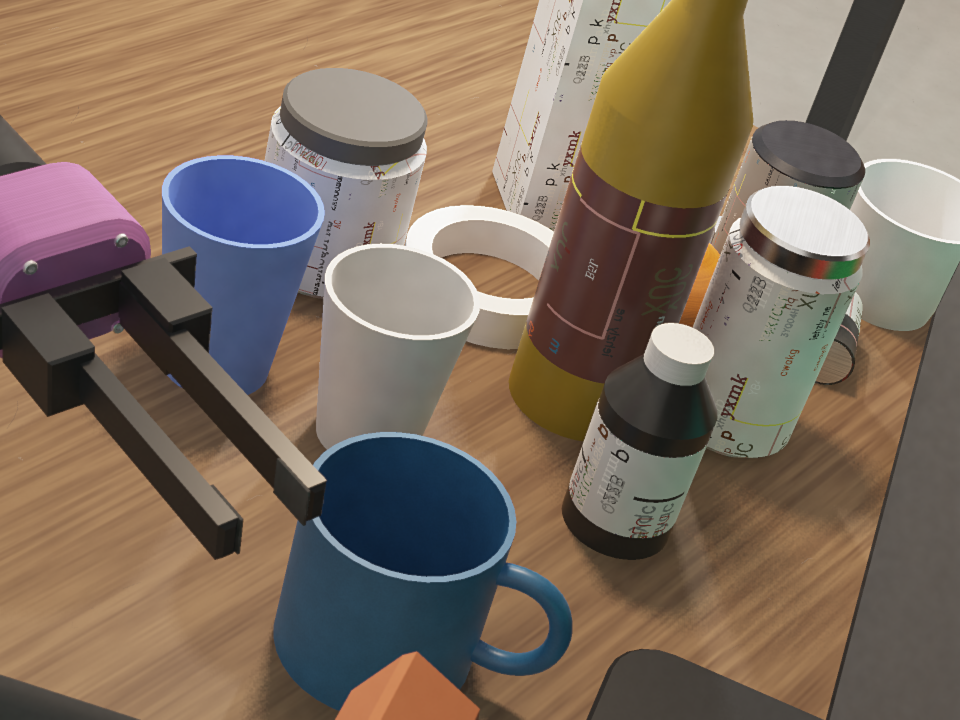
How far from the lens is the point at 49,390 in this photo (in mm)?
553

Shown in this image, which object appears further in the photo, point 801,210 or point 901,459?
point 801,210

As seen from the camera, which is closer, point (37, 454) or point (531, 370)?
point (37, 454)

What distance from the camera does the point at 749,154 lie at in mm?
953

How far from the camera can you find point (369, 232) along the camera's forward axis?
917mm

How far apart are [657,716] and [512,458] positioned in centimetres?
17.8

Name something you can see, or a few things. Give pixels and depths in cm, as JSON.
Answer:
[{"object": "bottle", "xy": [643, 447], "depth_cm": 79.3}, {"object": "mug", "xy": [407, 531], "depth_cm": 77.1}]

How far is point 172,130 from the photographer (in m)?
1.04

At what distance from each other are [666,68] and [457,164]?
32.4 centimetres

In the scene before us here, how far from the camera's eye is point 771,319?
2.813 feet

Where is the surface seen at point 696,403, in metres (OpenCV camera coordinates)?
(0.100, 0.020, 0.791)

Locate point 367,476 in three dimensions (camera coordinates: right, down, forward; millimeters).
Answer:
(-49, 51, 747)

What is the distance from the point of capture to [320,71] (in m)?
0.93

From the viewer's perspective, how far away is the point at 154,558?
0.76m

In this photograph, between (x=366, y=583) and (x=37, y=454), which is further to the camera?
(x=37, y=454)

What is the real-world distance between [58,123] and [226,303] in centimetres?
27.2

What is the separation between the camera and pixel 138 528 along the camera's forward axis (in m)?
0.78

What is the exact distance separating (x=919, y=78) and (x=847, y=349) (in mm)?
2702
